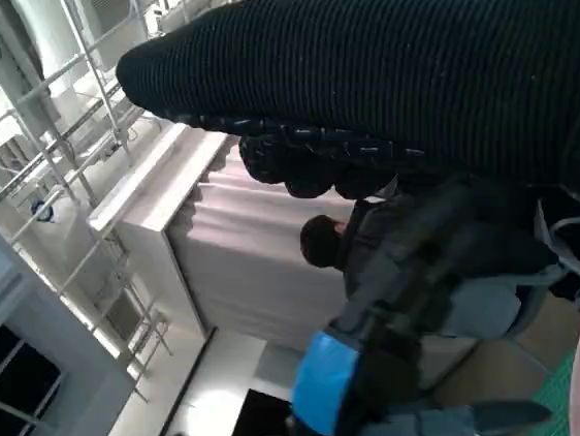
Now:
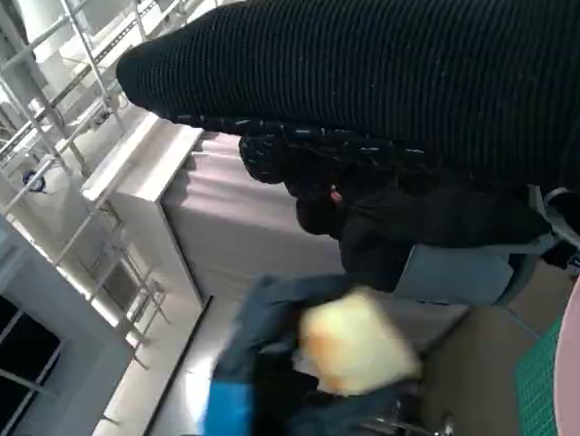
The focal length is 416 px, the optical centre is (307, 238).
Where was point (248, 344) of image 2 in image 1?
moved
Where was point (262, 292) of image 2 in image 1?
moved
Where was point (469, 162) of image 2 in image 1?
on the gripper
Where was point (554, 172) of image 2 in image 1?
on the gripper
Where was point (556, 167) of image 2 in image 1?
on the gripper
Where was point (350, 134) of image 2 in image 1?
on the gripper
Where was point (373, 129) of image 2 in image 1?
on the gripper
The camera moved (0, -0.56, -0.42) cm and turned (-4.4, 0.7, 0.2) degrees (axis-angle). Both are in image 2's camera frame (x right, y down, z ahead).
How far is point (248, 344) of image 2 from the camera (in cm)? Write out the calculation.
Same point in image 1: it moved, so can't triangulate
Depth ~ 22.2 cm
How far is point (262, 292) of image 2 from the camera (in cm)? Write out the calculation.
Same point in image 1: it moved, so can't triangulate
Depth ~ 22.8 cm
